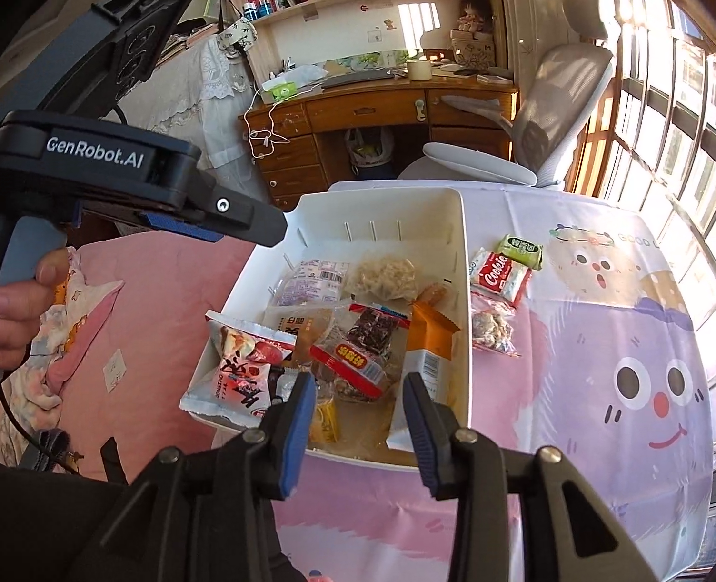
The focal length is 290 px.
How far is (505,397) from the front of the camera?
9.93 inches

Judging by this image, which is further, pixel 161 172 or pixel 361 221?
pixel 361 221

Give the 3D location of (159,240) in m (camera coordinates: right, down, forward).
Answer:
(-0.735, -0.195, 0.886)

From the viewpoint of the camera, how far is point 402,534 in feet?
0.628

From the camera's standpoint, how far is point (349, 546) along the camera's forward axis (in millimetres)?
191

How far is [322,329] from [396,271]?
10.8 cm

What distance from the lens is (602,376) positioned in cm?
23.0

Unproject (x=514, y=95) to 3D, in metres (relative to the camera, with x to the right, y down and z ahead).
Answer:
(0.562, -0.717, 0.766)

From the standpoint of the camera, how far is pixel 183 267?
0.730 m

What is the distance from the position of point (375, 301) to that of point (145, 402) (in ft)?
1.812

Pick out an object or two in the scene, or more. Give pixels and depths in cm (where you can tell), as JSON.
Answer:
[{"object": "green packet", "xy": [522, 251], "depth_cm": 34.4}, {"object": "Cookie pack", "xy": [498, 275], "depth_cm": 33.1}, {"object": "white bin", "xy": [381, 208], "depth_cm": 38.5}, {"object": "wooden desk", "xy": [381, 110], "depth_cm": 97.9}, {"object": "table", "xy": [595, 334], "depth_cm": 26.3}, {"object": "red-labelled clear pack", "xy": [353, 358]}]

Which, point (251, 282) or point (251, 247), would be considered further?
point (251, 247)

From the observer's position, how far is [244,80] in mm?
1130

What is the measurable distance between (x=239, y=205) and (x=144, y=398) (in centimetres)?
63.0

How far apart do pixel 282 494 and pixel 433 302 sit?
0.949ft

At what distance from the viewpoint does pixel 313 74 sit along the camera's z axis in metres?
1.204

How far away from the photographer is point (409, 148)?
140.5 centimetres

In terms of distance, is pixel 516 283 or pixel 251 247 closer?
pixel 516 283
